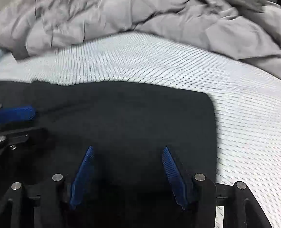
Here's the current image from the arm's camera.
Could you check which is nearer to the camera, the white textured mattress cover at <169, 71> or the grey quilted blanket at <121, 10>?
the white textured mattress cover

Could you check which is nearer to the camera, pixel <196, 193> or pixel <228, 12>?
pixel <196, 193>

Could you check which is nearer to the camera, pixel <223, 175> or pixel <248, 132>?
pixel <223, 175>

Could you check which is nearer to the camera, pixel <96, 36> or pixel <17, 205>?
pixel <17, 205>

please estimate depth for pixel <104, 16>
16.4 in

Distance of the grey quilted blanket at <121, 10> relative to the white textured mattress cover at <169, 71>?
12.3 in

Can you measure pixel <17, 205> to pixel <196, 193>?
3.4 in

